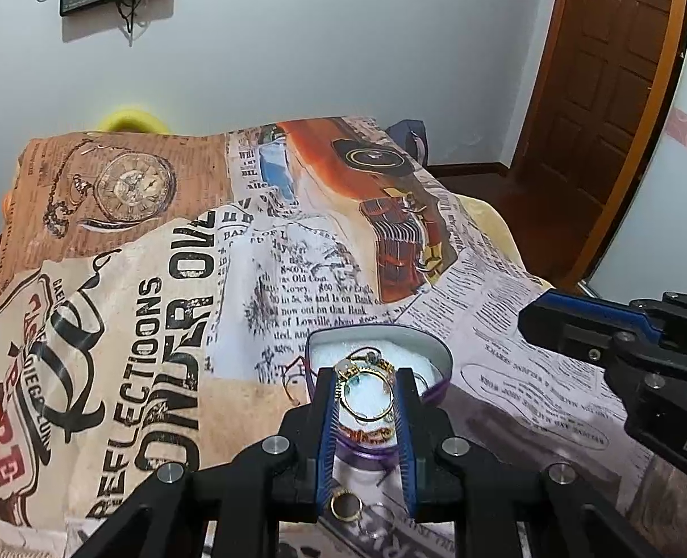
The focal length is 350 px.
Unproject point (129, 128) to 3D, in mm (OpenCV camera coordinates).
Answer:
(-775, -544, 1001)

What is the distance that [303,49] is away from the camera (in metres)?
1.134

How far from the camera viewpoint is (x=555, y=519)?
0.048 m

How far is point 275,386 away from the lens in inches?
9.38

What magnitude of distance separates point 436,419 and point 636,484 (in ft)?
0.710

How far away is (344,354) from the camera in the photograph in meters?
0.235

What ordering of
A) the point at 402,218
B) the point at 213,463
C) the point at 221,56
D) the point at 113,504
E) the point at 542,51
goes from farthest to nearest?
the point at 542,51 → the point at 221,56 → the point at 402,218 → the point at 213,463 → the point at 113,504

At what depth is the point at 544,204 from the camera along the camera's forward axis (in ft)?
5.782

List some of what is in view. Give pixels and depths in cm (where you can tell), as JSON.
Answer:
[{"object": "gold hoop earring", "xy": [365, 395]}, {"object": "purple heart-shaped tin", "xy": [437, 360], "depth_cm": 23.1}, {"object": "wooden door", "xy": [611, 67], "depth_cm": 111.4}, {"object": "newspaper-print blanket", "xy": [151, 323], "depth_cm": 25.1}]

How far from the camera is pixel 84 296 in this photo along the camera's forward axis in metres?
0.240

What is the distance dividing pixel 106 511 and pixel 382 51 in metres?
1.607

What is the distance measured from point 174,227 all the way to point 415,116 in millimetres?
1547

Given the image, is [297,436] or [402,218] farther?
[402,218]

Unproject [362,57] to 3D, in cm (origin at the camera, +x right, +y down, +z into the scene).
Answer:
(6.4, -92.8, 124.8)

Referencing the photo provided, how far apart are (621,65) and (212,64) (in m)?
1.847

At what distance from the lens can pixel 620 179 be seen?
833 millimetres

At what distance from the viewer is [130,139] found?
20.82 inches

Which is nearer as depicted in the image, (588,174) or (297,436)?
(297,436)
